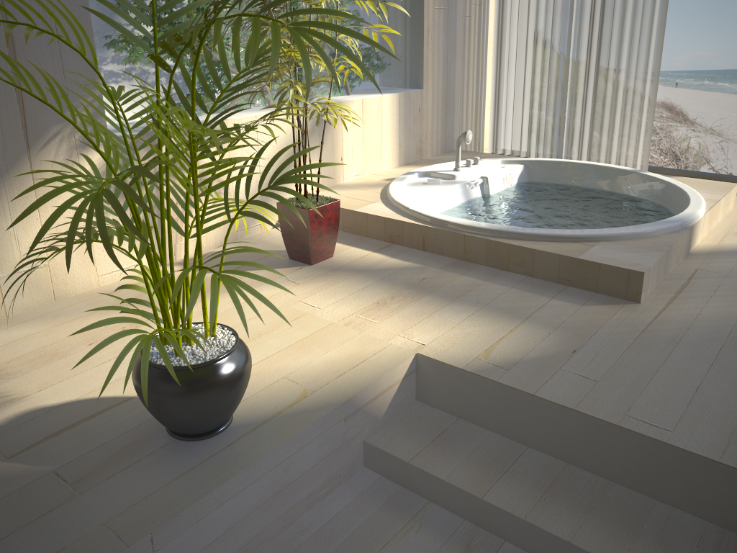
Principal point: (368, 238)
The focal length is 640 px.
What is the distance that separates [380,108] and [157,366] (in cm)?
263

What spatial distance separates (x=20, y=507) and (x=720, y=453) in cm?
163

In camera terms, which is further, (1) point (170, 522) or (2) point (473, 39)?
(2) point (473, 39)

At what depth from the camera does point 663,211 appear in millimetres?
3416

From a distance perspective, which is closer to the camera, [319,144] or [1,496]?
[1,496]

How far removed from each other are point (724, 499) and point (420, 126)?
3063 millimetres

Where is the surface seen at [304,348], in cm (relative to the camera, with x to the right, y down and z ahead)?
(-21, 36, 208)

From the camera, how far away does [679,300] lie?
7.81ft

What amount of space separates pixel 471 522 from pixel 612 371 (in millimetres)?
620

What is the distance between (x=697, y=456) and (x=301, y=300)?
1.42 metres

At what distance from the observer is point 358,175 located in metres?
3.81

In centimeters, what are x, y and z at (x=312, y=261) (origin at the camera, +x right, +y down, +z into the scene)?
(-25, 10, 279)

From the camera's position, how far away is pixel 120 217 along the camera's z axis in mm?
1145

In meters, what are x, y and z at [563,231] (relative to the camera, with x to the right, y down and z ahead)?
(0.82, -0.03, 2.68)

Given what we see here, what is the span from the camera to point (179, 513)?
4.56 feet

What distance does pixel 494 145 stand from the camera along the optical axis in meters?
4.91

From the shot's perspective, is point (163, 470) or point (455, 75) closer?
point (163, 470)

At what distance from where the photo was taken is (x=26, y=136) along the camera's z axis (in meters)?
2.30

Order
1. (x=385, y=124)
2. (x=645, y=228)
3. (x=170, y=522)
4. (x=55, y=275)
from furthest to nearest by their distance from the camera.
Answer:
(x=385, y=124) > (x=645, y=228) > (x=55, y=275) > (x=170, y=522)

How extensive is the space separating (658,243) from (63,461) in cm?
227

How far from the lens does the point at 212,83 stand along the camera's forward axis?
9.64ft

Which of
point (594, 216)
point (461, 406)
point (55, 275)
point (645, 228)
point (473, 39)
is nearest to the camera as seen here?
point (461, 406)

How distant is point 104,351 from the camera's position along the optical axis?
209cm
